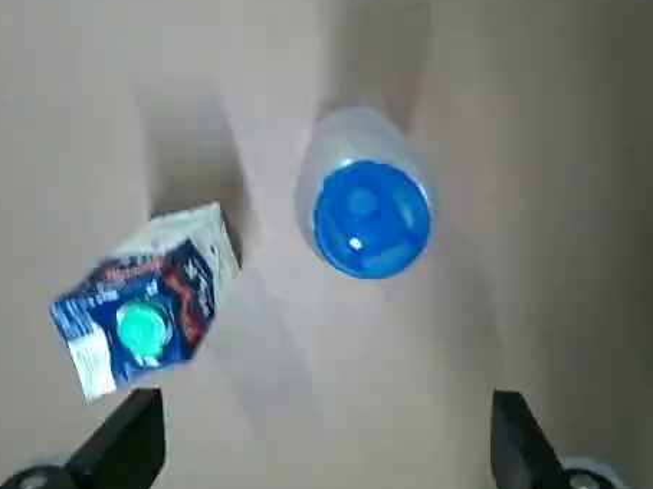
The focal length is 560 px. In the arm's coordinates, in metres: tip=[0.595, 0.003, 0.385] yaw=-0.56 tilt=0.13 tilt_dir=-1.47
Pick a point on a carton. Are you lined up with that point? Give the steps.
Carton: at (145, 299)
Going straight down, the gripper lands at: (328, 253)
Gap right in the picture ~ -0.120 m
Gap up in the picture ~ -0.048 m
Picture right, in the arm's axes = (cos(yaw), sin(yaw)) = (cos(-0.56), sin(-0.56)) = (0.847, -0.531)
Picture up, in the arm's axes = (-sin(yaw), cos(yaw)) = (0.531, 0.847)
Move = gap right * picture right + gap up * picture up = -0.120 * (0.847, -0.531) + (-0.048) * (0.531, 0.847) = (-0.127, 0.023) m
Target = tip + move = (0.595, 0.003) + (-0.127, 0.023) = (0.468, 0.026) m
Distance to move = sqrt((-0.127)**2 + 0.023**2) = 0.129 m
Lined up (within 0.02 m)? 0.129 >= 0.02, so no
